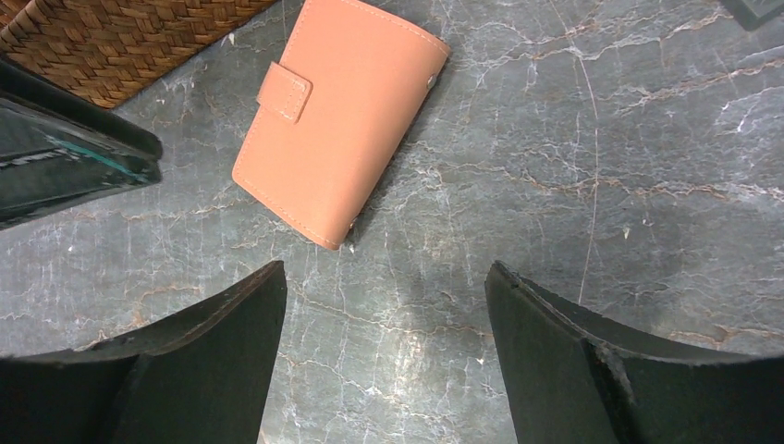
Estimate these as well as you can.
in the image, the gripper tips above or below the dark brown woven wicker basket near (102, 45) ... below
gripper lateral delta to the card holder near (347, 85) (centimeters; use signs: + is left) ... 1.8
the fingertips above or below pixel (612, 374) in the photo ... above
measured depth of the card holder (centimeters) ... 17.9
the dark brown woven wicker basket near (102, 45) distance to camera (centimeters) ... 23.8
